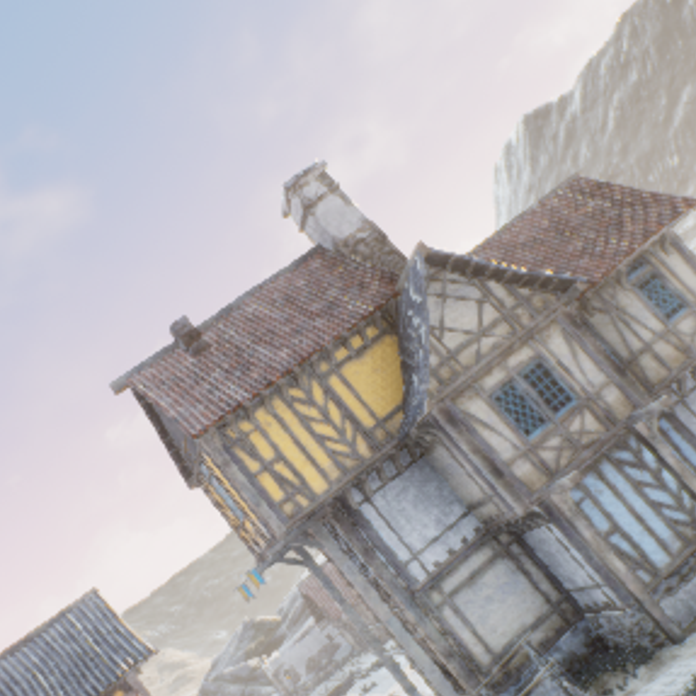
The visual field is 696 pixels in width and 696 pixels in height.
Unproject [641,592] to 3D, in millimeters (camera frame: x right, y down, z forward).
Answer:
(6034, 5230, 16389)

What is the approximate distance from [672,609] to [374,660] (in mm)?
28586

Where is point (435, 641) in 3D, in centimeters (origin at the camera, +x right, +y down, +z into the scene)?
(200, 702, 1785)

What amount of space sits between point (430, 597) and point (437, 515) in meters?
2.04

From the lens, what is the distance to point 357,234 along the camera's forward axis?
22.7 m

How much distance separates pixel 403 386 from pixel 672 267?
7.65 metres

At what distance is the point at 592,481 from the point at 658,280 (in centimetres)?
616

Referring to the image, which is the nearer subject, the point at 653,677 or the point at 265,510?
the point at 653,677

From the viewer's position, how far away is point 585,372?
18493 millimetres

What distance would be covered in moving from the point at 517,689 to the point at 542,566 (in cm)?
336

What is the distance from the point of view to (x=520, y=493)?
17176 mm

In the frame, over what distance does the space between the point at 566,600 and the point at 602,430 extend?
170 inches

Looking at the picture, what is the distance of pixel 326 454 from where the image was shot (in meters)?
18.4

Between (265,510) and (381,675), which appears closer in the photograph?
(265,510)

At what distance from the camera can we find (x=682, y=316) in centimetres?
2076

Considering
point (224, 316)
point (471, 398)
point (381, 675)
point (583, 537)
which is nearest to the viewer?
point (583, 537)

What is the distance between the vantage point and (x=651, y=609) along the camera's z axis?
16.3m

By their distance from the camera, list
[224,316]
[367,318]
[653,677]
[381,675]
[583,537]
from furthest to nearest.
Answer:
[381,675] → [224,316] → [367,318] → [583,537] → [653,677]

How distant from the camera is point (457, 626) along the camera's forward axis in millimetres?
17927

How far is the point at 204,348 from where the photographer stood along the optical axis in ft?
67.1

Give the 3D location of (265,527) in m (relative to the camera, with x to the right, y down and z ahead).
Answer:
(-2.00, 4.31, 17.72)

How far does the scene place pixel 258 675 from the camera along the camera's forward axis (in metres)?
57.3

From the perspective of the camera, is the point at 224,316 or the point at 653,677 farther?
the point at 224,316
